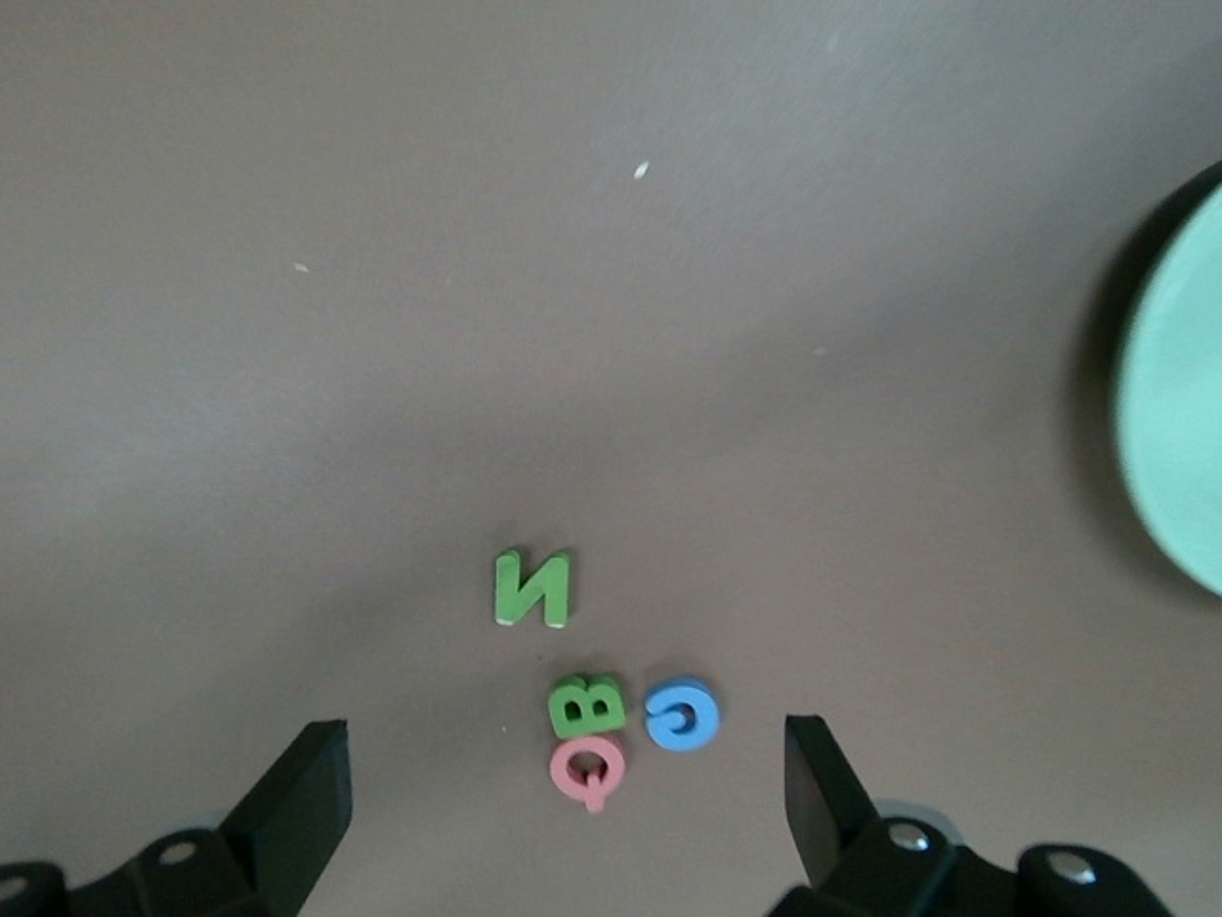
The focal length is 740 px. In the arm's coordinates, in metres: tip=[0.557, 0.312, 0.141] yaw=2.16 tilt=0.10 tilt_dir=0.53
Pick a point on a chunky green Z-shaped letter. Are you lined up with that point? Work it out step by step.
Chunky green Z-shaped letter: pixel (545, 587)
Spot straight below the gripper: (587, 529)
Offset right in the picture ≈ -0.018 m
Offset up in the picture ≈ -0.023 m
Picture right, in the arm's axes = (cos(yaw), sin(yaw)) = (cos(2.16), sin(2.16)) = (-0.556, 0.831)
Picture up, in the arm's axes = (-sin(yaw), cos(yaw)) = (-0.831, -0.556)
Move = offset right × picture right + offset up × picture up = -0.018 × (-0.556, 0.831) + (-0.023) × (-0.831, -0.556) = (0.029, -0.002) m
New position = tip + move = (0.557, 0.312) + (0.029, -0.002) = (0.586, 0.310) m
Length of the move = √(0.029² + (-0.002)²) = 0.029 m
Lined up (within 0.02 m)? 0.029 ≥ 0.02, so no
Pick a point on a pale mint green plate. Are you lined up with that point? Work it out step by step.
Pale mint green plate: pixel (1169, 386)
Spot straight below the gripper: (587, 529)
Offset right in the picture ≈ 0.234 m
Offset up in the picture ≈ 0.058 m
Picture right, in the arm's axes = (cos(yaw), sin(yaw)) = (cos(2.16), sin(2.16)) = (-0.556, 0.831)
Picture up, in the arm's axes = (-sin(yaw), cos(yaw)) = (-0.831, -0.556)
Move = offset right × picture right + offset up × picture up = 0.234 × (-0.556, 0.831) + 0.058 × (-0.831, -0.556) = (-0.178, 0.162) m
New position = tip + move = (0.557, 0.312) + (-0.178, 0.162) = (0.379, 0.474) m
Length of the move = √((-0.178)² + 0.162²) = 0.241 m
Lined up (within 0.02 m)? 0.241 ≥ 0.02, so no
